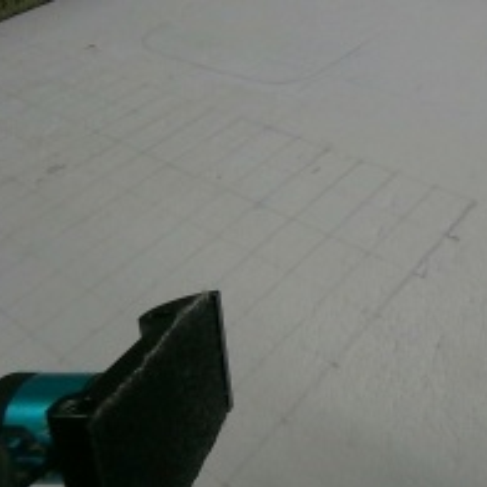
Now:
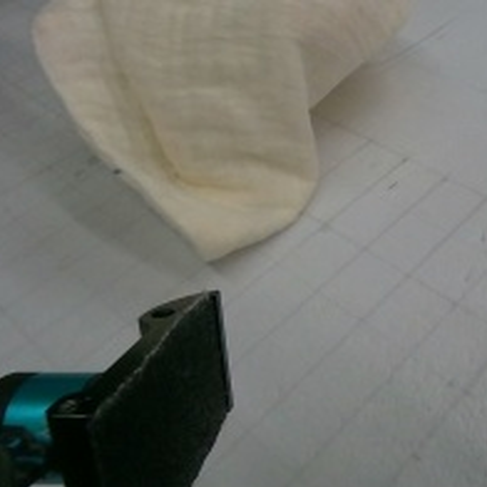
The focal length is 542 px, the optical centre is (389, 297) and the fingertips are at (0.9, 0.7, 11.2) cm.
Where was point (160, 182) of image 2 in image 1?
[115, 181]
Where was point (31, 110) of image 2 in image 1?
out of view
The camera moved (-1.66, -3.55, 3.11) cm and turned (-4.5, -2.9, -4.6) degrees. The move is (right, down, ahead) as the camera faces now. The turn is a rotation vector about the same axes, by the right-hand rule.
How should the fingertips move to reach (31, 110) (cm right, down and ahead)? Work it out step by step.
In image 1: out of view, so can't triangulate
Depth by eye ~ 25.4 cm
Right of the camera ~ -17.0 cm
Down from the camera ~ -8.9 cm
From the fingertips = (right, down, depth) - fingertips = (-17.0, -8.9, 25.4) - (0.9, 0.7, 11.2) = (-17.9, -9.6, 14.2) cm
Would closing now pinch that exact spot? no
